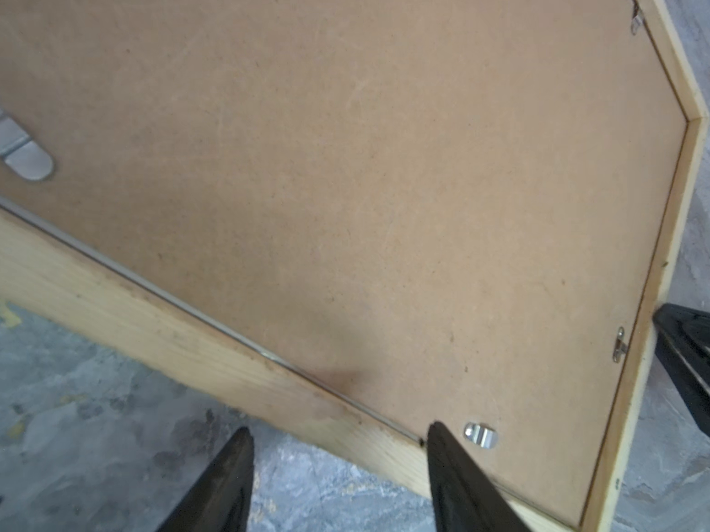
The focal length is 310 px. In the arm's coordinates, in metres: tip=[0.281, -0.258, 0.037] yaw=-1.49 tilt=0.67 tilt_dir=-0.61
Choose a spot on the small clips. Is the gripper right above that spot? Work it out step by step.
Small clips: at (0, 131)
Going straight down, the gripper lands at: (320, 427)
Offset right in the image ≈ -0.084 m
Offset up in the image ≈ 0.083 m
Image right, in the arm's axes = (cos(yaw), sin(yaw)) = (cos(-1.49), sin(-1.49)) = (0.081, -0.997)
Image up, in the arm's axes = (-sin(yaw), cos(yaw)) = (0.997, 0.081)
Move = offset right × image right + offset up × image up = -0.084 × (0.081, -0.997) + 0.083 × (0.997, 0.081) = (0.076, 0.090) m
Target = tip + move = (0.281, -0.258) + (0.076, 0.090) = (0.357, -0.168) m
Length of the move = √(0.076² + 0.090²) = 0.118 m
Lined up (within 0.02 m)? 0.118 ≥ 0.02, so no
